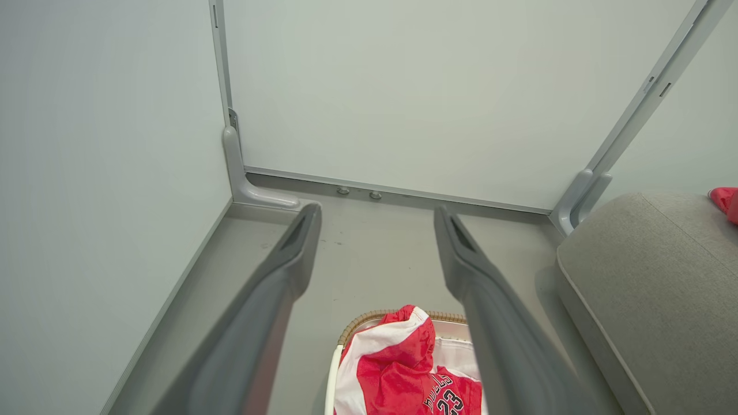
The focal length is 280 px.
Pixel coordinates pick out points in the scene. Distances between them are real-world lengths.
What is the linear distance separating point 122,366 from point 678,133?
128.8 cm

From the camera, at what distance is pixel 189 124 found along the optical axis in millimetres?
442

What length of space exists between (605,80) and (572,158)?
0.687 feet

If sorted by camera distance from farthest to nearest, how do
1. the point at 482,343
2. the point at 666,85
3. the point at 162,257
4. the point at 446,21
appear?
the point at 666,85, the point at 446,21, the point at 162,257, the point at 482,343

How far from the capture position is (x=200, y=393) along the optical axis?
4.9 cm

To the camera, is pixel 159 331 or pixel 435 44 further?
pixel 435 44

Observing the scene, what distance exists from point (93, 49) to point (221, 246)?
0.48m

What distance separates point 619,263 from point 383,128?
55.9 centimetres

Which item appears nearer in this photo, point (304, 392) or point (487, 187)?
point (304, 392)

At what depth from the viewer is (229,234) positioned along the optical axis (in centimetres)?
68.1

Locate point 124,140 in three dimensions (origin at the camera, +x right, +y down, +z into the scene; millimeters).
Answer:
(-284, -63, 311)

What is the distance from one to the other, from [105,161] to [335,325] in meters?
0.45

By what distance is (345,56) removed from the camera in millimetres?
605

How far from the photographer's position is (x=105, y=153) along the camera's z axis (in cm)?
28.7

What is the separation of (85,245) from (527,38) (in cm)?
80.5

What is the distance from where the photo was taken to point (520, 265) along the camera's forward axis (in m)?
0.77

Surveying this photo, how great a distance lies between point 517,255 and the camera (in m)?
0.80

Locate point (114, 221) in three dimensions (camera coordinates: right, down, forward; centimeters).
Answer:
(-29.7, 3.0, 31.1)

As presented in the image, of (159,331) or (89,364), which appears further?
(159,331)

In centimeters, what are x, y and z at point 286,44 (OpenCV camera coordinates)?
(-17.9, -32.0, 58.7)

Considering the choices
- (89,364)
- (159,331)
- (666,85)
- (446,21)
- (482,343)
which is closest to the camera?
(482,343)

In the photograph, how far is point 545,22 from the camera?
1.874 ft

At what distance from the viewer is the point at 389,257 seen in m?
0.72
